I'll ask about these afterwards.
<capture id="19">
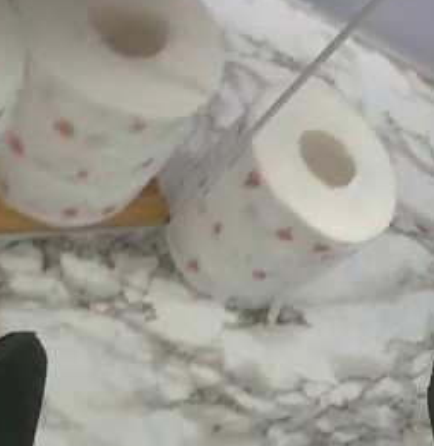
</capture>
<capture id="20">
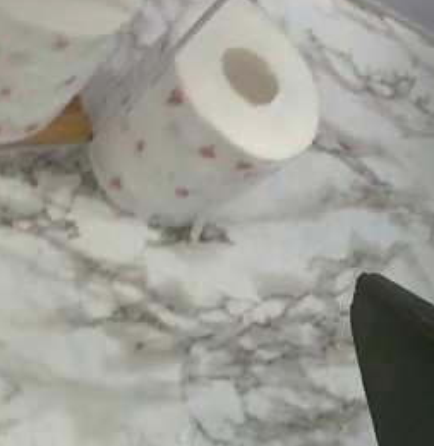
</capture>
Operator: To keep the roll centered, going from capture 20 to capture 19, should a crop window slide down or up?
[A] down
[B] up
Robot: A
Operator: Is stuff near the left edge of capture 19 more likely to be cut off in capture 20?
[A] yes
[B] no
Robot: A
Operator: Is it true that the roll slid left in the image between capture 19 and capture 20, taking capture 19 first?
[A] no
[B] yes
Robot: B
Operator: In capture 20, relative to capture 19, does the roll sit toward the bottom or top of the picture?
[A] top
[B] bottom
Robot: A
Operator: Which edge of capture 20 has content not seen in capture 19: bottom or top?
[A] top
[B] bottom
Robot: B
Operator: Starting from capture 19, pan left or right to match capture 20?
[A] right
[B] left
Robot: A
